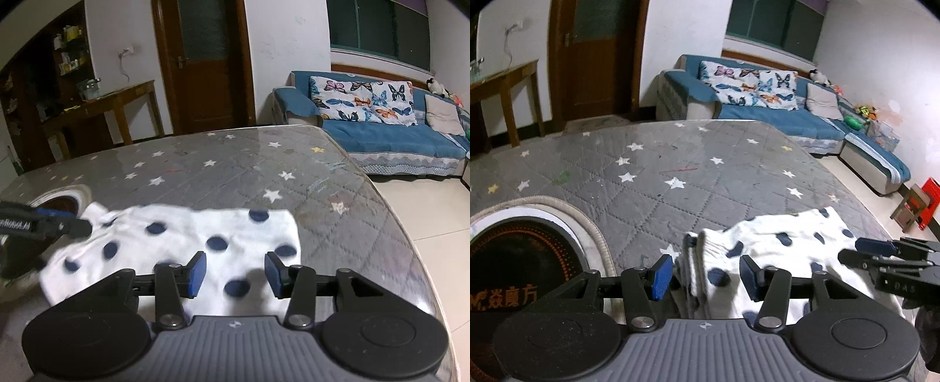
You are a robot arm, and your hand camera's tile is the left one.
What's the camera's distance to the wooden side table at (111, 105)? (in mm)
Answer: That's 1271 mm.
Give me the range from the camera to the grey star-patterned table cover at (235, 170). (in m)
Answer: I'd say 0.348 m.
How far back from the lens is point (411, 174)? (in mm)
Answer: Around 1403 mm.
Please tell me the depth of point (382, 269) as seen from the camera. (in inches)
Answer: The depth is 6.7 in.
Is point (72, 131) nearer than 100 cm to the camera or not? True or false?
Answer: False.
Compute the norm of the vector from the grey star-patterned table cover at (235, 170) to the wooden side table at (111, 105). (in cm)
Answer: Somewhere around 143.5 cm.
